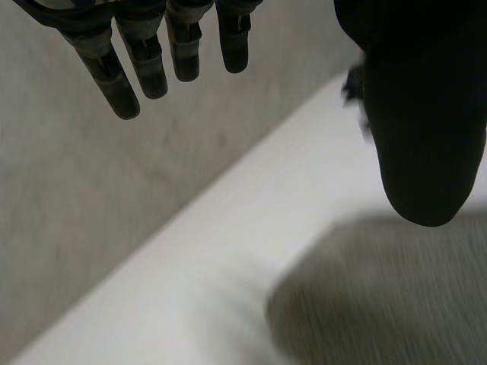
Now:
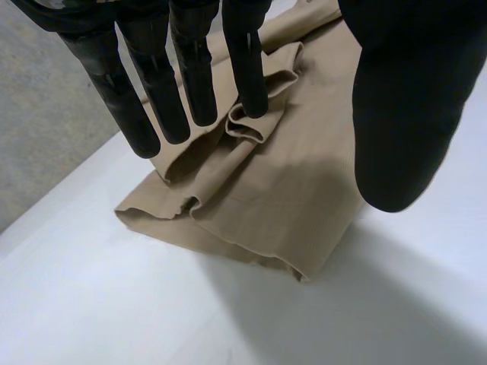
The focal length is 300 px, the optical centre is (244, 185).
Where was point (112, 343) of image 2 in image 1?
out of view
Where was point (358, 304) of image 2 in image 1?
out of view
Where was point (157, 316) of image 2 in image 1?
out of view
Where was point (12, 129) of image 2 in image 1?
out of view
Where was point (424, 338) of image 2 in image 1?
out of view
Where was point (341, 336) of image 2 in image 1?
out of view
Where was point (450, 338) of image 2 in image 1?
out of view
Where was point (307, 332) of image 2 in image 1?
out of view
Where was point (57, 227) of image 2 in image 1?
out of view
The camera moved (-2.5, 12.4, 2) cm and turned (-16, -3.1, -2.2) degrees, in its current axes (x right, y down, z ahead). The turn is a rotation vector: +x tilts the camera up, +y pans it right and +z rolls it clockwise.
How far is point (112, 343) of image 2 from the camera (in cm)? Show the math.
In image 1: out of view, so can't triangulate
Estimated depth ≈ 26.4 cm
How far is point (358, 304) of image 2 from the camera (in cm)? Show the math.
In image 1: out of view, so can't triangulate
Estimated depth ≈ 20.3 cm
